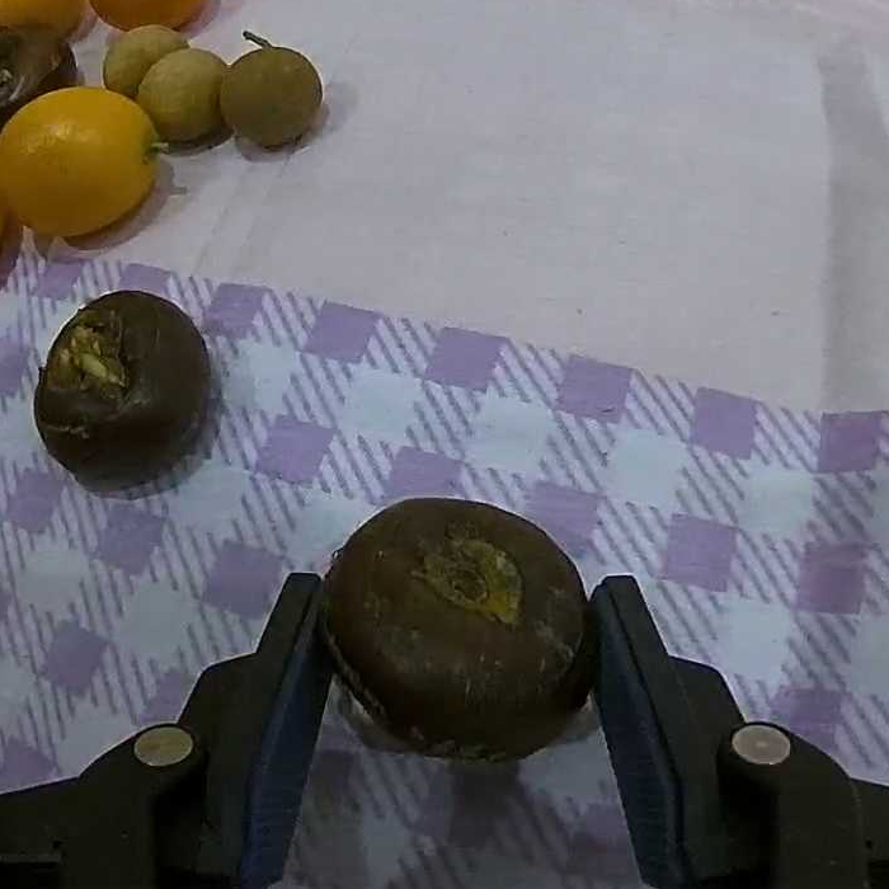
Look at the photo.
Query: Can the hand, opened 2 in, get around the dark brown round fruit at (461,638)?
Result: Yep
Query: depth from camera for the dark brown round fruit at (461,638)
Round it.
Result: ~3 in
